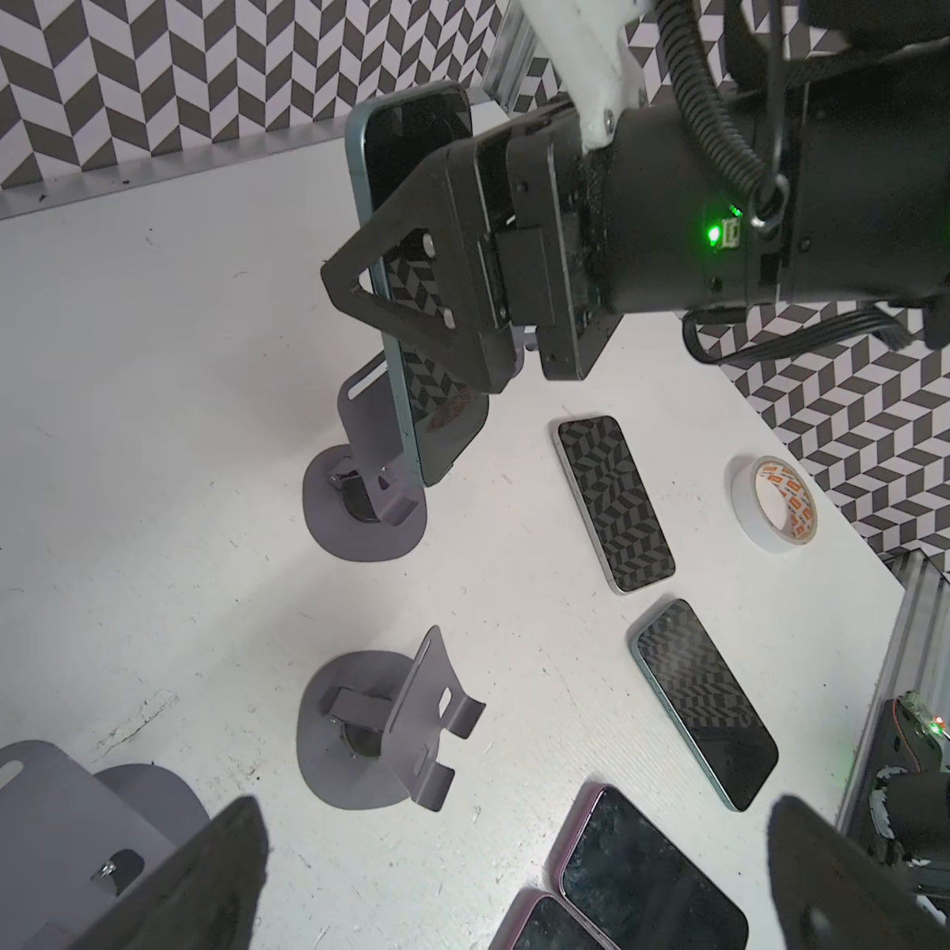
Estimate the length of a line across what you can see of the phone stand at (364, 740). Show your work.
Actual size ≈ 10.7 cm
Edges: (298, 762), (482, 703)
Apparent size = sqrt((482 - 298)^2 + (762 - 703)^2) = 193 px
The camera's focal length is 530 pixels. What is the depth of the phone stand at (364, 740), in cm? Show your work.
Distance from the camera = focal length * actual size / apparent size = 530 * 10.7 / 193 = 29.4 cm
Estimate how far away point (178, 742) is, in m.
0.275
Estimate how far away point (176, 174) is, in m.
0.405
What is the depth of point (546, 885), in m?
0.325
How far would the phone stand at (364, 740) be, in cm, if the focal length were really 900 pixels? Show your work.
Distance from the camera = focal length * actual size / apparent size = 900 * 10.7 / 193 = 49.9 cm
